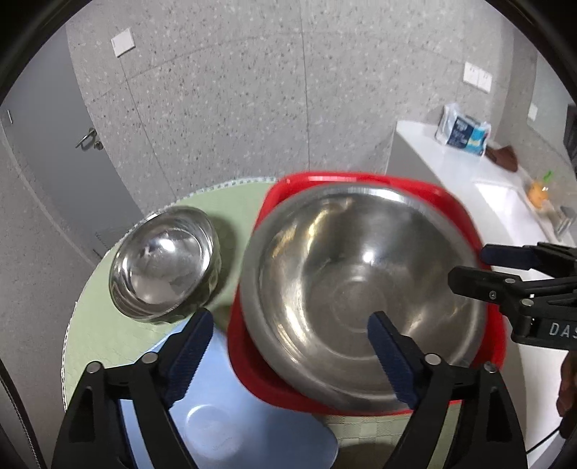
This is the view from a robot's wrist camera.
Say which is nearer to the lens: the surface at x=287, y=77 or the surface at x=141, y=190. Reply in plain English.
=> It looks like the surface at x=287, y=77 is nearer.
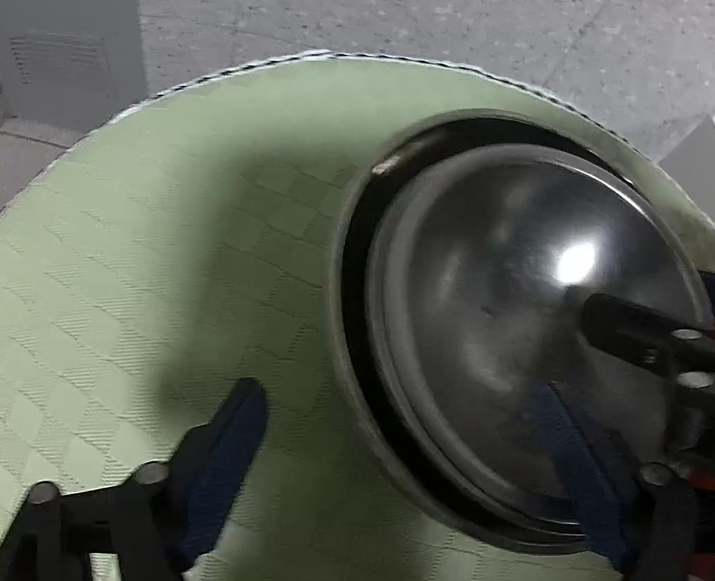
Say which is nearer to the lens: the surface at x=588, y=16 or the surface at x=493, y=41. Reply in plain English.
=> It looks like the surface at x=588, y=16 is nearer.
